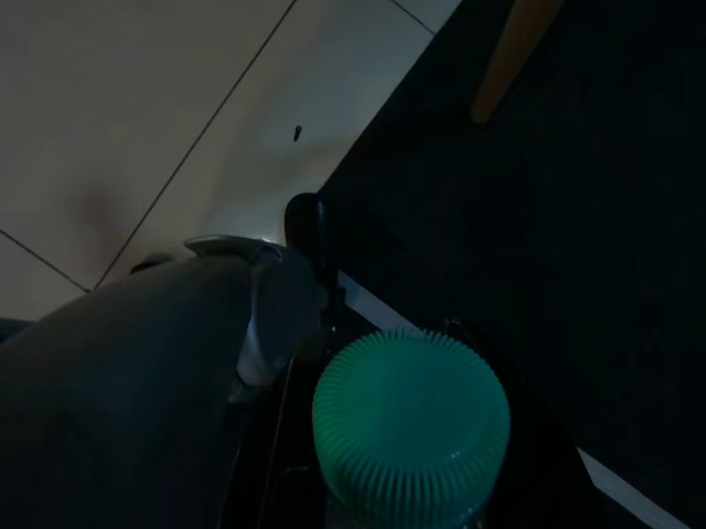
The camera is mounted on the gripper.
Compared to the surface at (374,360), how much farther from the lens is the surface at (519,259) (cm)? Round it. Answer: 53 centimetres.
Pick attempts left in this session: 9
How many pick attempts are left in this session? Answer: 9 pick attempts
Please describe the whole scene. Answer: The scene is poorly lit, with pale tiles and thin dark seams at the upper left and a nearly black surface covering the right side. A tapered brown piece that looks wooden comes in from the top, and a small dark speck lies on the tiles. At the bottom are a green round object with ribbed sides and a large, smooth grey shape to its left.
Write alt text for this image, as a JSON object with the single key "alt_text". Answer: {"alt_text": "A dark, close view of a green ribbed round object beside a grey shape, with pale tiles at the upper left and a dark surface on the right"}
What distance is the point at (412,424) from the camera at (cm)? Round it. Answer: 6 centimetres.
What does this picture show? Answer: It is a dim view from a gripper camera of a round green ribbed object at the bottom, with pale floor tiles and a very dark area beyond it.
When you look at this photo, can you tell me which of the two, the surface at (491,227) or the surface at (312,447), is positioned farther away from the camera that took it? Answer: The surface at (491,227).
